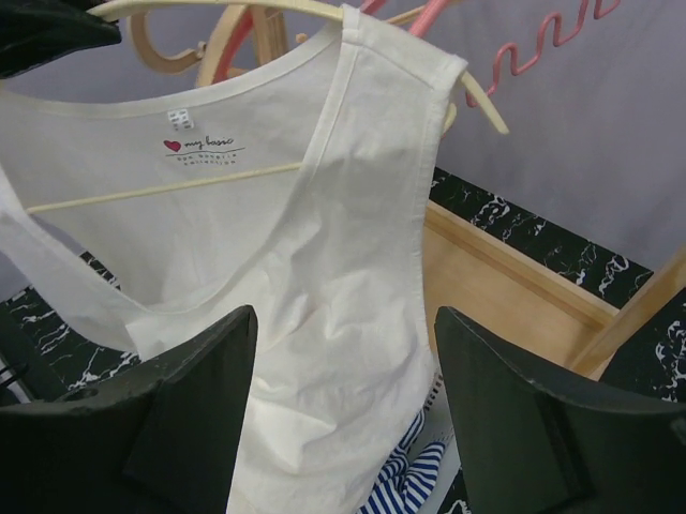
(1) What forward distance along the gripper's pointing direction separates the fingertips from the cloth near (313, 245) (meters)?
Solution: 0.153
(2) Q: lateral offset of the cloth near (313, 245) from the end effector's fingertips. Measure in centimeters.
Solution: 2.5 to the left
